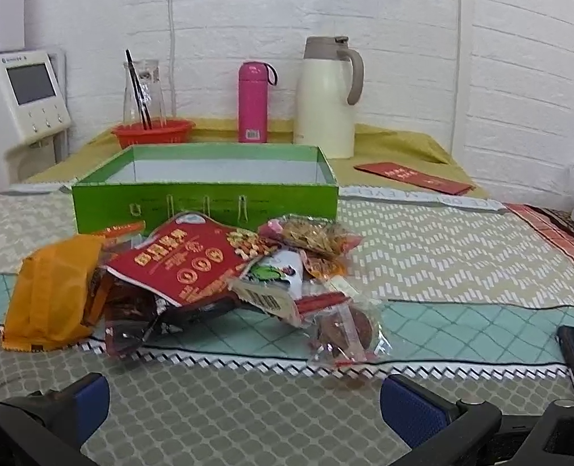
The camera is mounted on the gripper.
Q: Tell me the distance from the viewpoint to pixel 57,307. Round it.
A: approximately 0.26 m
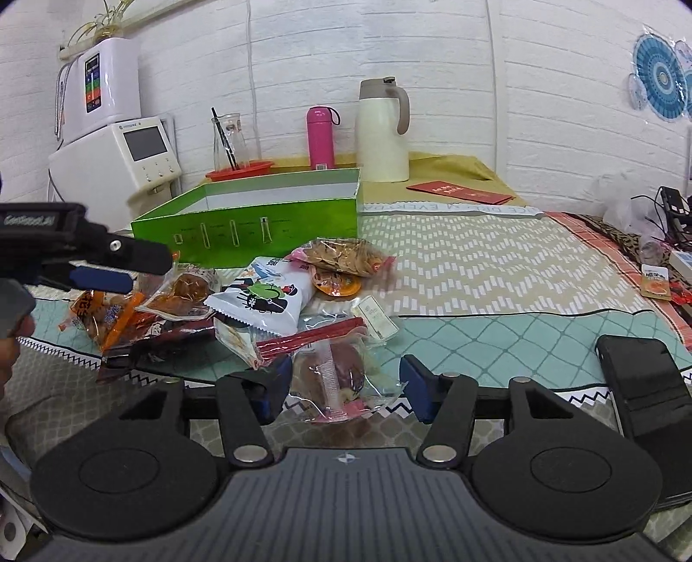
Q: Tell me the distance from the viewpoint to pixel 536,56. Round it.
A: approximately 0.60 m
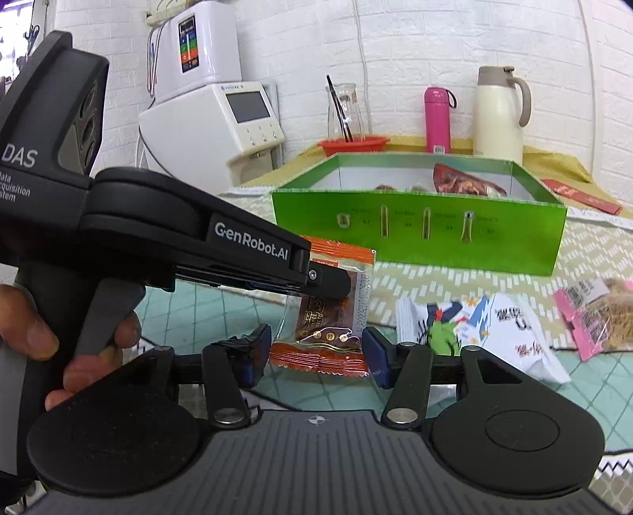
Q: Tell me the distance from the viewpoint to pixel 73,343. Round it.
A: approximately 0.07 m
